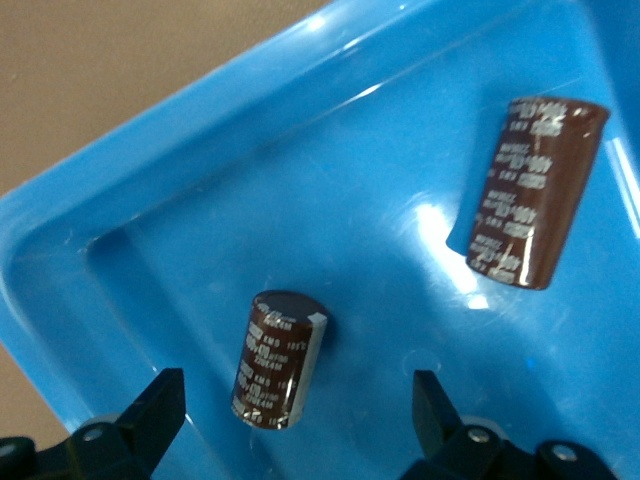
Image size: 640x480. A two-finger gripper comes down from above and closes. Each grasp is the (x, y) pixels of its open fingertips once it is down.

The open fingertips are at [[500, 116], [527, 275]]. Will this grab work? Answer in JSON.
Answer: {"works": false, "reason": "finger_hits_object"}

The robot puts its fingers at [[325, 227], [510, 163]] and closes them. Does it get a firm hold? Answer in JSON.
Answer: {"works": false, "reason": "finger_hits_object"}

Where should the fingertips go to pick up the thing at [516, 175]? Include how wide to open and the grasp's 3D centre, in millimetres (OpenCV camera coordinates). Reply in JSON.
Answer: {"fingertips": [[452, 178], [582, 204]], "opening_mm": 50, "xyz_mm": [72, -20, 142]}

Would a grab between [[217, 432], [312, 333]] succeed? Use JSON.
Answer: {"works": false, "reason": "finger_hits_object"}

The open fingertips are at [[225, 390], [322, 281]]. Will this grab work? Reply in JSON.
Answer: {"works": true}

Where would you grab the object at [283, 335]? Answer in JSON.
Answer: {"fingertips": [[222, 330], [342, 359]]}

